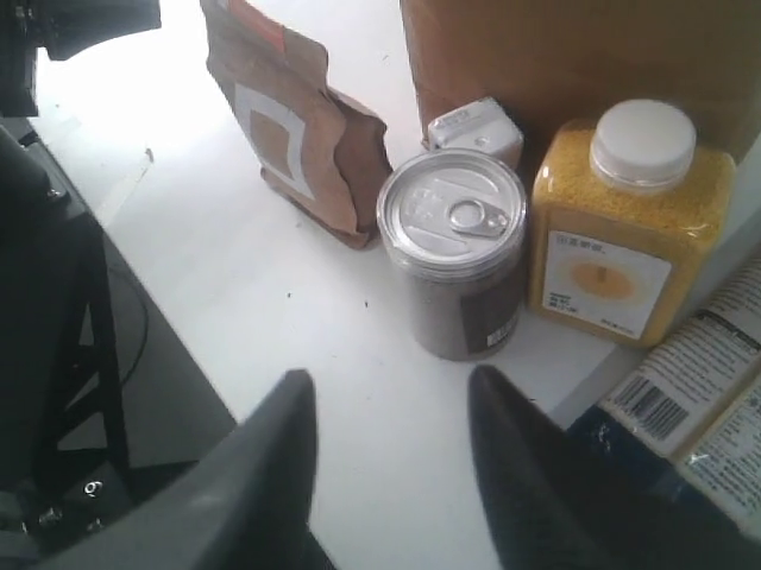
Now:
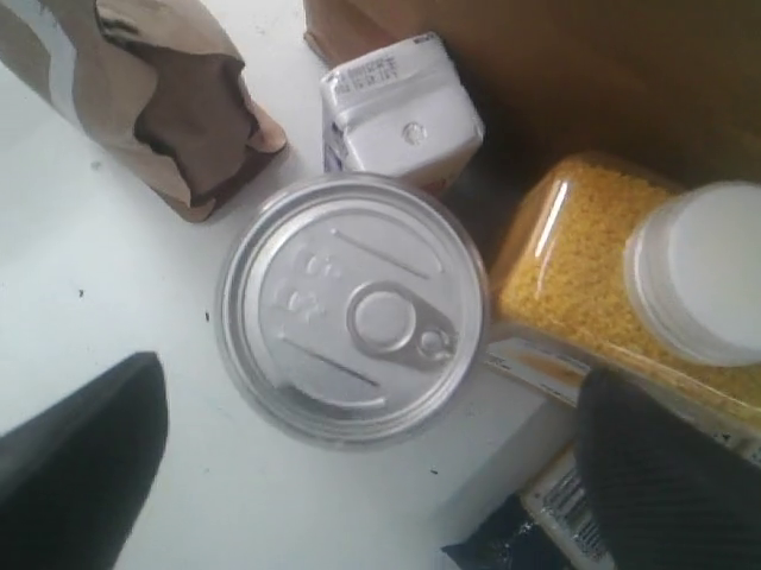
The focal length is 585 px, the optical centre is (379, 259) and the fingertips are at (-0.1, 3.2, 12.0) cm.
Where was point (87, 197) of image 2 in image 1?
[290, 243]
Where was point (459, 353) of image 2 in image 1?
[510, 225]
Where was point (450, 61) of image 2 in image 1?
[500, 107]
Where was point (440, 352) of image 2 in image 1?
[500, 226]
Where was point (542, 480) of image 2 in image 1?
[612, 391]
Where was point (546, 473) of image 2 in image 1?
[615, 388]
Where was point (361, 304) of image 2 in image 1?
[453, 210]
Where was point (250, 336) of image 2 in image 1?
[396, 228]
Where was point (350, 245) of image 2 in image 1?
[445, 184]
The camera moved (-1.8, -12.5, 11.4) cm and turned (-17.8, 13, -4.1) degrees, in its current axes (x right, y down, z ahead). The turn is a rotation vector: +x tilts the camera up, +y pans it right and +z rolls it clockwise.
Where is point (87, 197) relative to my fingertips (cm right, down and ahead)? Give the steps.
In image 1: (290, 243)
Lens distortion: small
Without the rotation = (290, 243) rotated by (17.8, -13, 4.1) degrees = (144, 32)
Shift in y = 32 − 197 = -165 px
Pixels from centre = 32 − 259 = -227 px
Depth = (focal length × move down − pixels from centre × move ahead) ÷ shift = (585 × (-12.5) − (-227) × 11.4) ÷ (-165) = (-7312.5 − (-2587.8)) ÷ (-165) = -4724.7 ÷ (-165) = 28.6 cm
Right of the camera ≈ -14.1 cm
Down from the camera ≈ -3.0 cm
Offset = (right, down, depth) − fingertips = (-14.1, -3.0, 28.6) − (-0.1, 3.2, 12.0) = (-14.0, -6.2, 16.6) cm
Between the fingers? no
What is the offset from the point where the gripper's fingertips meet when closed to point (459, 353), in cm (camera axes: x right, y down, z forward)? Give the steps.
In image 1: (510, 225)
Lens distortion: small
Without the rotation = (510, 225) rotated by (17.8, -13, 4.1) degrees = (387, 41)
Shift in y = 41 − 353 = -312 px
Pixels from centre = 41 − 259 = -218 px
Depth = (focal length × move down − pixels from centre × move ahead) ÷ shift = (585 × (-12.5) − (-218) × 11.4) ÷ (-312) = (-7312.5 − (-2485.2)) ÷ (-312) = -4827.3 ÷ (-312) = 15.5 cm
Right of the camera = (x − centre x) × depth ÷ focal length = (459 − 379) × 15.5 ÷ 585 = 2.1 cm
Down from the camera = (y − centre y) × depth ÷ focal length = (353 − 259) × 15.5 ÷ 585 = 2.5 cm
Offset = (right, down, depth) − fingertips = (2.1, 2.5, 15.5) − (-0.1, 3.2, 12.0) = (2.2, -0.7, 3.5) cm
Between the fingers? no
